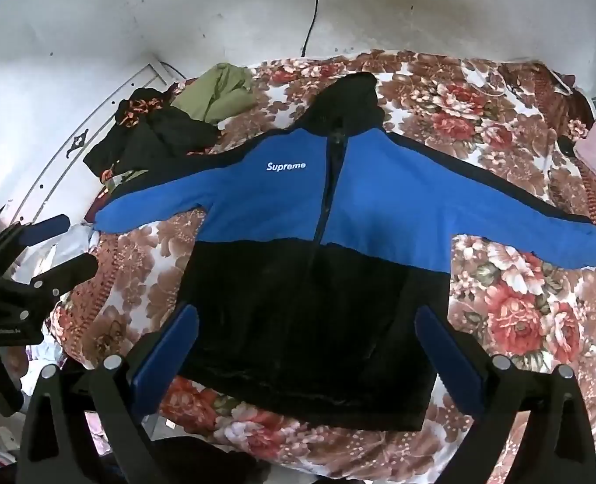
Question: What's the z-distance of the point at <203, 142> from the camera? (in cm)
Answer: Approx. 74.9 cm.

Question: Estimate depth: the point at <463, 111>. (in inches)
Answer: Approx. 25.7 in.

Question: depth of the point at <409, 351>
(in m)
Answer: Approx. 0.353 m.

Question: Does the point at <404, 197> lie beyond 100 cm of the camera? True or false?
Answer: False.

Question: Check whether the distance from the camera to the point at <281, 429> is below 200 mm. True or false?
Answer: False.

